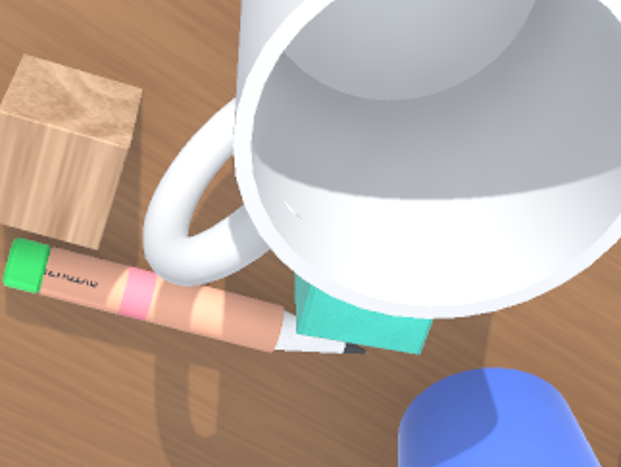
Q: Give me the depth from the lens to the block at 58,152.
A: Approx. 0.240 meters.
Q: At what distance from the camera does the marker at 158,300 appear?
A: Approx. 0.288 meters.
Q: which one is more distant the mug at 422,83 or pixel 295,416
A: Pixel 295,416.
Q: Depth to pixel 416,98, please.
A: Approx. 0.265 meters.
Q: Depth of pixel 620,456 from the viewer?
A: Approx. 0.345 meters.
